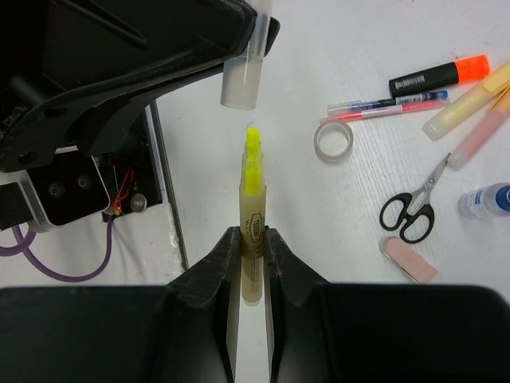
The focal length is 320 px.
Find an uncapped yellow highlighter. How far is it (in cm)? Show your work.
Location: (253, 211)
Endpoints: (240, 216), (264, 216)
Apparent size = 264 - 240 = 24 px
Actual size: about 1.0 cm
Distance from the camera = focal length * actual size / apparent size = 320 * 1.0 / 24 = 13.3 cm
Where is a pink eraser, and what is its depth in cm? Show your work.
Location: (408, 260)
Endpoints: (384, 238), (430, 280)
Apparent size = sqrt((430 - 384)^2 + (280 - 238)^2) = 62 px
Actual size: about 6.5 cm
Distance from the camera = focal length * actual size / apparent size = 320 * 6.5 / 62 = 33.5 cm
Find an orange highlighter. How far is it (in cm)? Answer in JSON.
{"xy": [438, 76], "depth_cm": 36.9}
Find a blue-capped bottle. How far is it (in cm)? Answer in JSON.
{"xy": [485, 200], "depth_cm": 29.0}
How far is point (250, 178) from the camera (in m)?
0.116
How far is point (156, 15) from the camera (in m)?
0.095
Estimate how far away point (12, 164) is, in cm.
13.0
